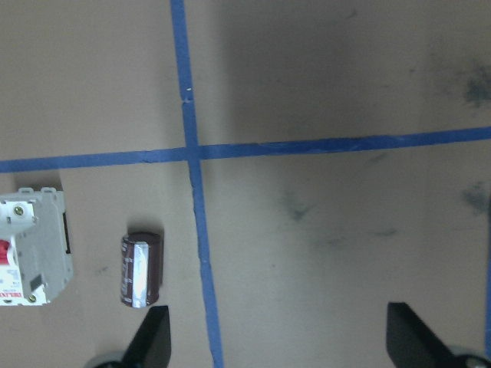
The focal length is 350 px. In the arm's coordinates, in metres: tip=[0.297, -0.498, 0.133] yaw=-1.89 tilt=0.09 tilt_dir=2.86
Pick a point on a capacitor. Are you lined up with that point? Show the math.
Capacitor: pixel (142, 248)
Where the gripper would land: (262, 224)
Offset right in the picture: about -0.090 m
Offset up in the picture: about -0.009 m
Picture right, in the arm's axes = (cos(yaw), sin(yaw)) = (cos(-1.89), sin(-1.89)) = (-0.314, -0.949)
Picture up, in the arm's axes = (-sin(yaw), cos(yaw)) = (0.949, -0.314)
Move = offset right * picture right + offset up * picture up = -0.090 * (-0.314, -0.949) + (-0.009) * (0.949, -0.314) = (0.020, 0.088) m
New position = tip + move = (0.297, -0.498) + (0.020, 0.088) = (0.317, -0.410) m
Length of the move = sqrt(0.020^2 + 0.088^2) = 0.090 m
Lined up (within 0.02 m)? 0.090 >= 0.02, so no
